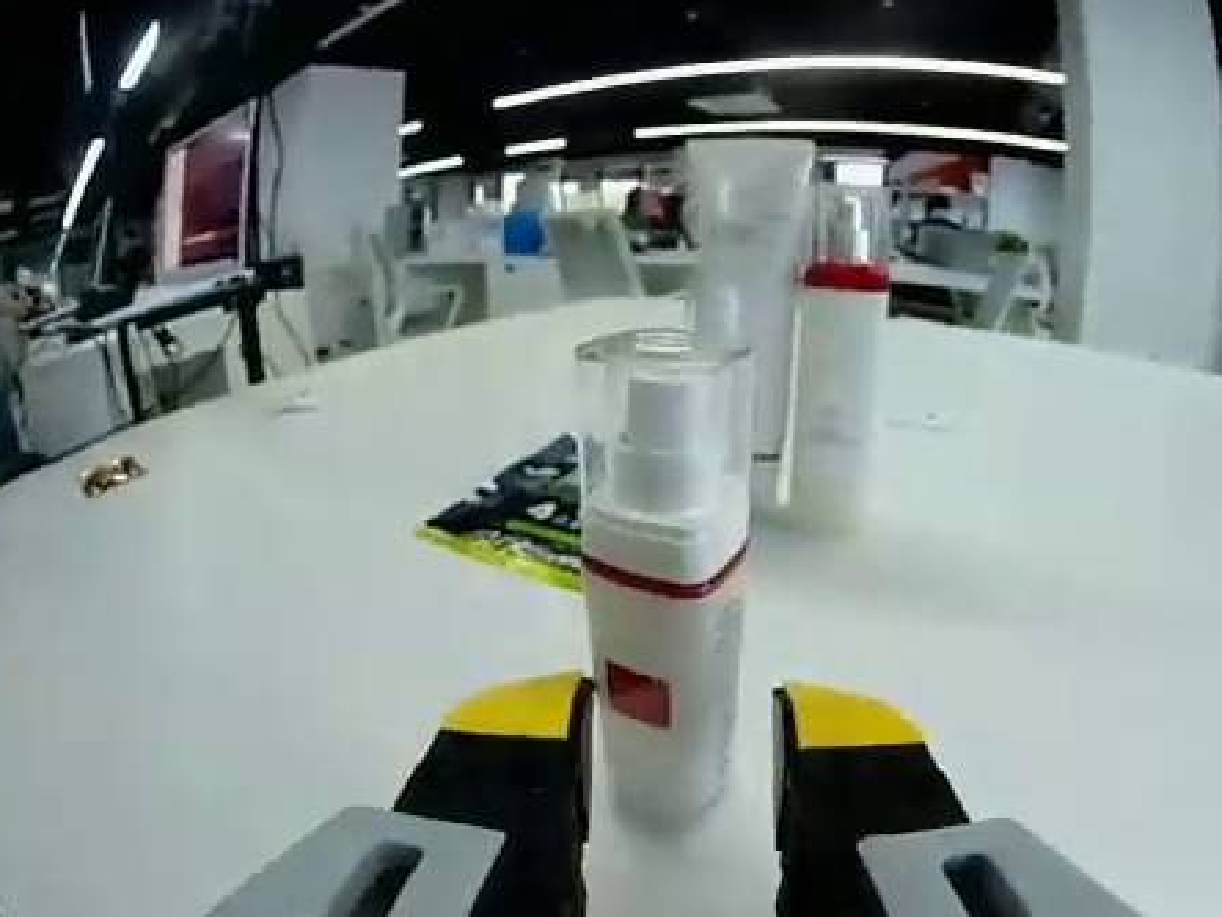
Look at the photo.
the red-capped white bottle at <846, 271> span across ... 3.8 cm.
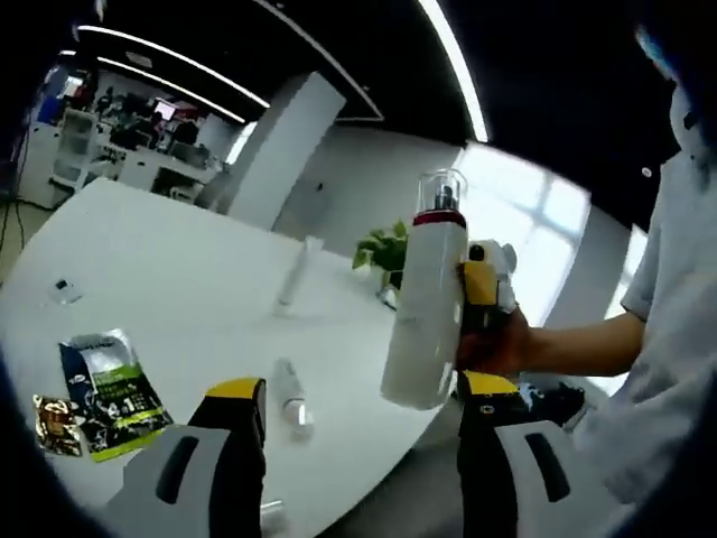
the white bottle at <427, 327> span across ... 3.8 cm.
